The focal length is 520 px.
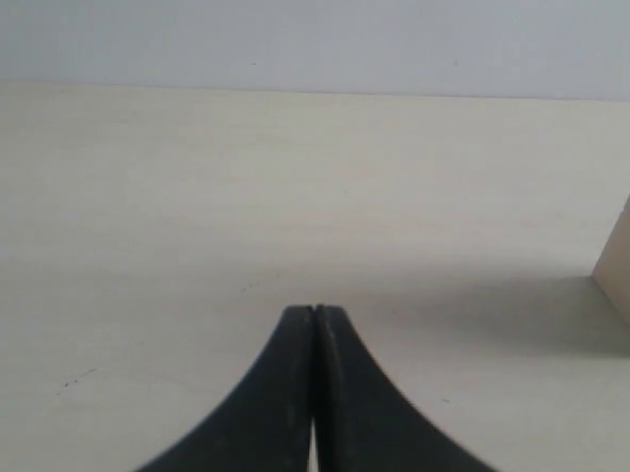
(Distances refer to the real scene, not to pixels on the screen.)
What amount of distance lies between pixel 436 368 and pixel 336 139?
0.303m

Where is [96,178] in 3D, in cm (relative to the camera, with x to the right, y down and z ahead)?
(-20.0, -5.3, 48.1)

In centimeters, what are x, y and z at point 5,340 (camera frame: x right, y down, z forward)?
(-19.2, 6.4, 33.3)

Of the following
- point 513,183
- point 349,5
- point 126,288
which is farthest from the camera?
point 349,5

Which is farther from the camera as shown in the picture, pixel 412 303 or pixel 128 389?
pixel 412 303

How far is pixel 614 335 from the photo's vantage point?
1.196ft

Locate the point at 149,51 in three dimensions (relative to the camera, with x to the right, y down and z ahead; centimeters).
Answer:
(-19.7, -22.0, 61.8)

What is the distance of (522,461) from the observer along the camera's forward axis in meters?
0.290

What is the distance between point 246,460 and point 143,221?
0.397 meters

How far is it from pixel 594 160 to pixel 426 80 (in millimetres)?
219

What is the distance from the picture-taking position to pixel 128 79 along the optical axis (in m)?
0.638

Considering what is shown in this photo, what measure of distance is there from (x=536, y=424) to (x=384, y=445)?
10.95 inches

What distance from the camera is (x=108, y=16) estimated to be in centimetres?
59.0

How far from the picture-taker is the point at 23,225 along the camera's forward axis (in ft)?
1.383

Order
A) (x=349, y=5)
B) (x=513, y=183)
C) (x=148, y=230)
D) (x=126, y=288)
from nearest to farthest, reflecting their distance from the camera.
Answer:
(x=126, y=288) < (x=148, y=230) < (x=513, y=183) < (x=349, y=5)

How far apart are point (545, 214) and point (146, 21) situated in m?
0.477

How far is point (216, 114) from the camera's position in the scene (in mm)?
599

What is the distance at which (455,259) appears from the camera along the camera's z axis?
1.374ft

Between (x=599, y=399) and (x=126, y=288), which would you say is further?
(x=126, y=288)

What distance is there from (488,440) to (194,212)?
281mm

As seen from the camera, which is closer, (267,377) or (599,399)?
(267,377)

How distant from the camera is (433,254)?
0.422 meters

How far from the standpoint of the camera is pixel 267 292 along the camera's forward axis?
37.7cm
